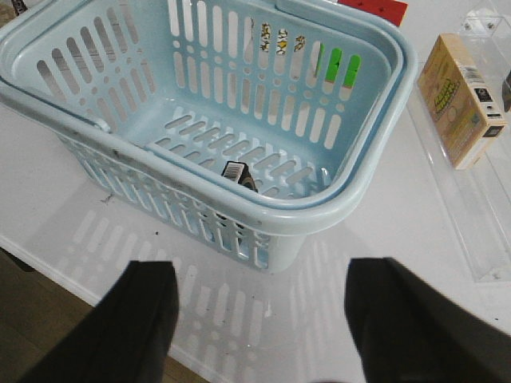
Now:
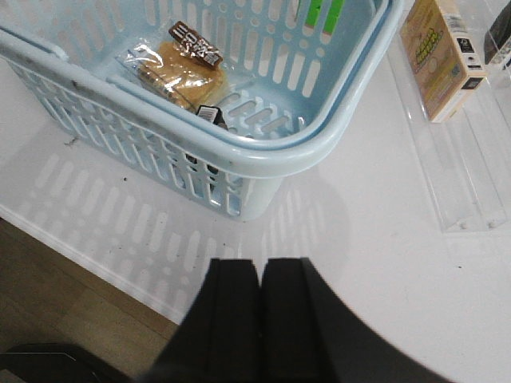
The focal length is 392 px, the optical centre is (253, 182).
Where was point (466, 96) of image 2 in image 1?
[489, 143]
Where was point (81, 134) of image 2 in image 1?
[117, 191]
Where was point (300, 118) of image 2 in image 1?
[323, 169]
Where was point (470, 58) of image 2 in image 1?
[489, 107]
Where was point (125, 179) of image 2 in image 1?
[157, 233]
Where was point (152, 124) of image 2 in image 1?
[186, 187]
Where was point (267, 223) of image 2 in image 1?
[295, 274]
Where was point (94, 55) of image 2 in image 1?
[129, 117]
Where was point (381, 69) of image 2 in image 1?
[401, 119]
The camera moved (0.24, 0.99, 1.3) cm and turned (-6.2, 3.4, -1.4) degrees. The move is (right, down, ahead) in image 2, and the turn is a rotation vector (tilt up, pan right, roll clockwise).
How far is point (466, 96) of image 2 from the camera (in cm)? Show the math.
Match in image 1: (489, 143)
Lens distortion: small
Without the rotation = (489, 143) rotated by (6.2, -3.4, 1.4) degrees = (463, 107)
Shift in y = 107 - 96 = 11 px
Pixels from centre = 107 - 182 = -75 px
Depth = (focal length × move down - pixels from centre × move ahead) / shift = (392 × 0.99 - (-75) × 1.3) / 11 = (388.08 - (-97.5)) / 11 = 485.58 / 11 = 44.1 cm
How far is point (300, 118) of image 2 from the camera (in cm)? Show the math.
Match in image 1: (323, 169)
Lens distortion: small
Without the rotation = (323, 169) rotated by (6.2, -3.4, 1.4) degrees = (301, 128)
Shift in y = 128 - 118 = 10 px
Pixels from centre = 128 - 182 = -54 px
Depth = (focal length × move down - pixels from centre × move ahead) / shift = (392 × 0.99 - (-54) × 1.3) / 10 = (388.08 - (-70.2)) / 10 = 458.28 / 10 = 45.8 cm
